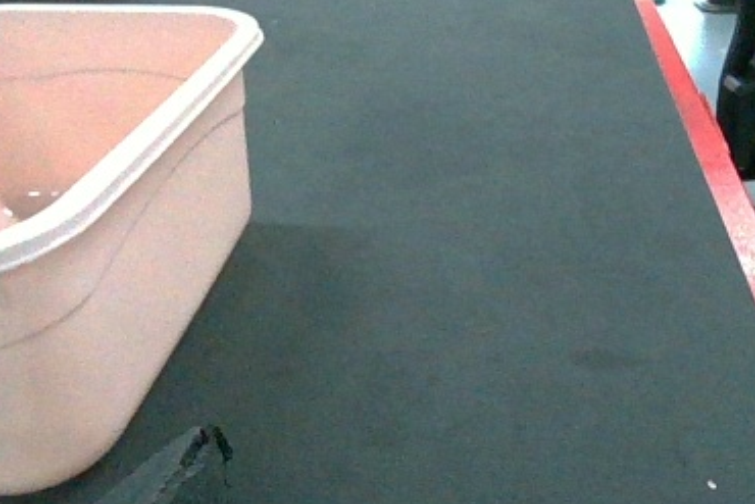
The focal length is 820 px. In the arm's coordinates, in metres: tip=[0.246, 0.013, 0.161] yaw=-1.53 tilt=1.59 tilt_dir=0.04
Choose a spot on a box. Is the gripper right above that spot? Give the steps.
Box: at (13, 252)
Spot straight below the gripper: below the picture
Gap right in the picture ≈ -0.167 m
Gap up in the picture ≈ 0.166 m
Picture right, in the arm's axes = (cos(yaw), sin(yaw)) = (cos(-1.53), sin(-1.53)) = (0.041, -0.999)
Picture up, in the arm's axes = (-sin(yaw), cos(yaw)) = (0.999, 0.041)
Move = gap right × picture right + gap up × picture up = -0.167 × (0.041, -0.999) + 0.166 × (0.999, 0.041) = (0.159, 0.174) m
New position = tip + move = (0.246, 0.013) + (0.159, 0.174) = (0.405, 0.187) m
Distance to move = √(0.159² + 0.174²) = 0.236 m
Lined up (within 0.02 m)? 0.236 ≥ 0.02, so no
